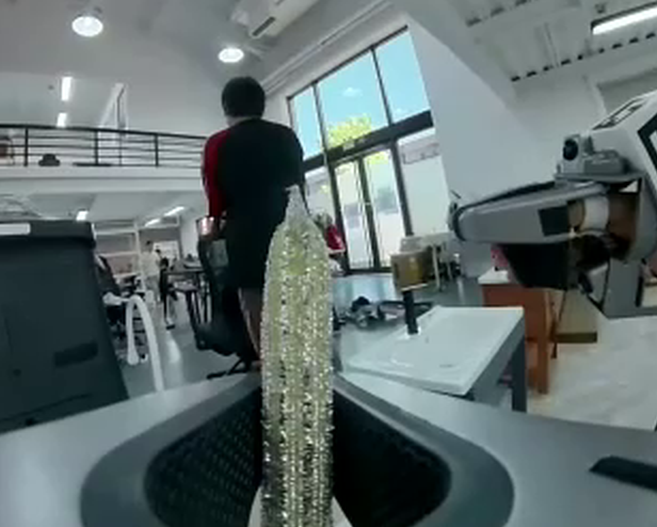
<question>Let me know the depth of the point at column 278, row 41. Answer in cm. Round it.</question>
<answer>about 558 centimeters</answer>
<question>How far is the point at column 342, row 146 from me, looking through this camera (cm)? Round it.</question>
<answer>about 618 centimeters</answer>
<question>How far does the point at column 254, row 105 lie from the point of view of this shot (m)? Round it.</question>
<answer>about 1.28 meters</answer>
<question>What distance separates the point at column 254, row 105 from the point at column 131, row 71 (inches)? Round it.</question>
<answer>about 220 inches</answer>
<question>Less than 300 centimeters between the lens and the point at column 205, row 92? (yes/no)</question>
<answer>no</answer>
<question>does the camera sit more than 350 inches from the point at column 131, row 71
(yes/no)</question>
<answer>no</answer>
